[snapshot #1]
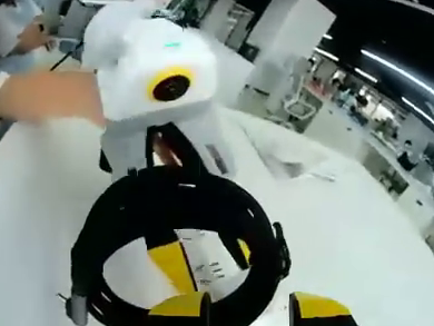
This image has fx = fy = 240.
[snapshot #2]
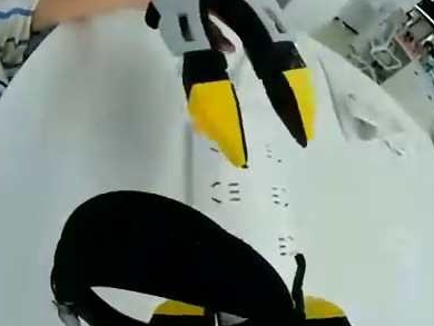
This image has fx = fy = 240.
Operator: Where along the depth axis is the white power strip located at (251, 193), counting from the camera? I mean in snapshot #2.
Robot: About 23 centimeters.
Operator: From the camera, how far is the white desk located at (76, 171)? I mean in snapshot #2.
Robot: It's roughly 18 centimeters from the lens.
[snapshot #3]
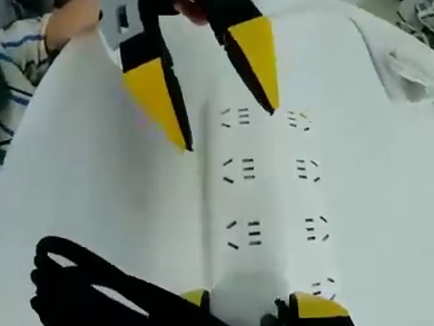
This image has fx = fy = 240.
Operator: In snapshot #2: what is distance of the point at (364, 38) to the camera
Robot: That's 265 centimeters.
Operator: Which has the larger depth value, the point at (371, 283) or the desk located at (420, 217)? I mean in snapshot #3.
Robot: I'd go with the desk located at (420, 217).
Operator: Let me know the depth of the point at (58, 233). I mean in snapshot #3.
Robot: The point at (58, 233) sits about 17 centimeters away.
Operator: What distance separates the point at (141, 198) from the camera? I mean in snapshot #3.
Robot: It's roughly 18 centimeters from the lens.
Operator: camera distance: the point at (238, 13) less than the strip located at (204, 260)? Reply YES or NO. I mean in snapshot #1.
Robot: NO
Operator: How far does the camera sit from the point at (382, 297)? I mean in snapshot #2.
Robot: Its depth is about 23 centimeters.
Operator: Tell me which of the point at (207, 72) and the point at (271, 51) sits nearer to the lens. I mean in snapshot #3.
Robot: Going with the point at (271, 51).
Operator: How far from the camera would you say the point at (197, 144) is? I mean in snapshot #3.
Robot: 21 centimeters, roughly.
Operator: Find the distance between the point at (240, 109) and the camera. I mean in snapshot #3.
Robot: Roughly 22 centimeters.
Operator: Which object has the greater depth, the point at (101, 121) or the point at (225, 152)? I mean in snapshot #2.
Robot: The point at (101, 121) is farther.
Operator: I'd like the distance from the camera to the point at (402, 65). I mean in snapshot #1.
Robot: About 354 centimeters from the camera.
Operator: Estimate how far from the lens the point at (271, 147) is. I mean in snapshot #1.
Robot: Roughly 56 centimeters.
